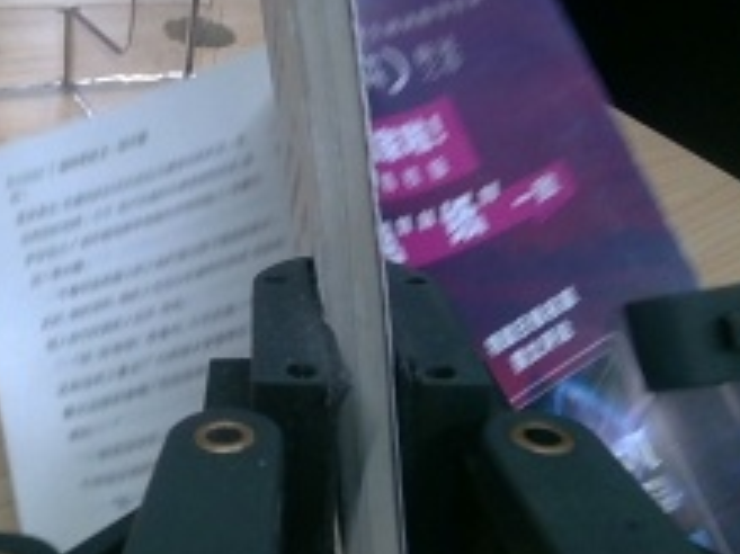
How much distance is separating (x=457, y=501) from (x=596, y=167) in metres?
0.155

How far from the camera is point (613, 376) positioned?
19.6 centimetres

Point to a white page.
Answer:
[123,282]

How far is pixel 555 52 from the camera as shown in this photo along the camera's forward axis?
0.739ft

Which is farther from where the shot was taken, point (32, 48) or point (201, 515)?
point (32, 48)

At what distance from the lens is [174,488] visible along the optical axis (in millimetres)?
62

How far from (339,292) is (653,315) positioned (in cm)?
12.7

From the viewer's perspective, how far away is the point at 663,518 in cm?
6.3

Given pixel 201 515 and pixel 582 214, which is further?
pixel 582 214

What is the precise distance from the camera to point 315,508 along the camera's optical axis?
7.9 cm

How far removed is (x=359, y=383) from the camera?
0.082 meters

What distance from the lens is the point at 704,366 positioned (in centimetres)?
18.3

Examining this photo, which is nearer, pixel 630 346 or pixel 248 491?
pixel 248 491

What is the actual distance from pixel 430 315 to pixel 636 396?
0.119m

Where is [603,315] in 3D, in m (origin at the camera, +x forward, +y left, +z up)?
(0.202, -0.059, -0.010)

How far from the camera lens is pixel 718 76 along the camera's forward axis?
3.091 ft

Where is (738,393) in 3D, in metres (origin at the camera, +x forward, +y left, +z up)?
(0.201, -0.092, -0.030)

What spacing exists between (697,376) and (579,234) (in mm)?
47
